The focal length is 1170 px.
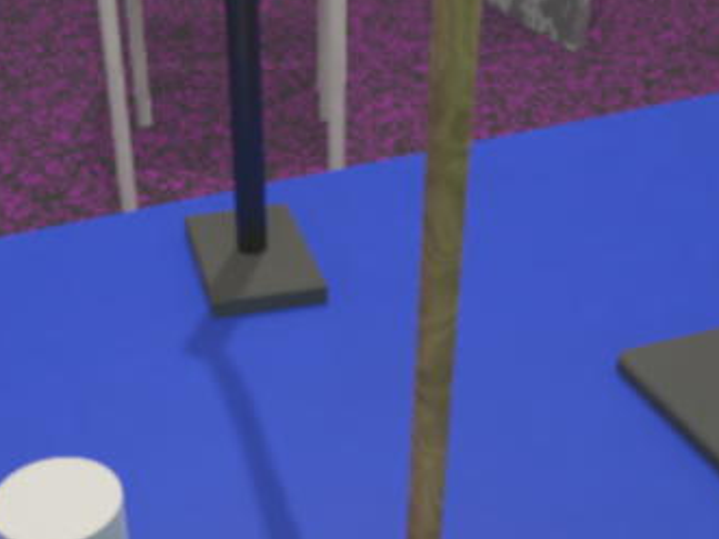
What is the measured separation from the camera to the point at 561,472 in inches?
23.32

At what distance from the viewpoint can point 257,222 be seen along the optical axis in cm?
73.5

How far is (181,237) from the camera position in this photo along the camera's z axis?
794 mm

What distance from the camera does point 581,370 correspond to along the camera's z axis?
668 mm

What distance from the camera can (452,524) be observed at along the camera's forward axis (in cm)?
55.8

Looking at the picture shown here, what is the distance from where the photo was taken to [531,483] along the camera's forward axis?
0.58 m

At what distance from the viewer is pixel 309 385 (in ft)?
2.14

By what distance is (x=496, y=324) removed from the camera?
70.7 centimetres
